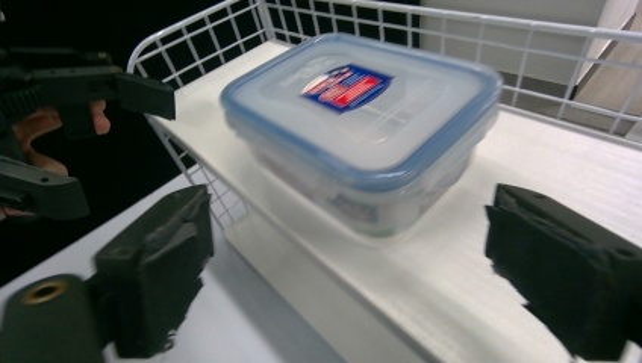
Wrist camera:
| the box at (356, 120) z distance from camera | 0.151 m |
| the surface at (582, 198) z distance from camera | 0.153 m |
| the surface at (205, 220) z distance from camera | 0.088 m |
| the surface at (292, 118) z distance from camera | 0.161 m |
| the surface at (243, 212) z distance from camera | 0.463 m |
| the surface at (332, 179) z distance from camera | 0.134 m |
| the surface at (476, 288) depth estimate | 0.131 m |
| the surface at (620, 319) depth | 0.060 m |
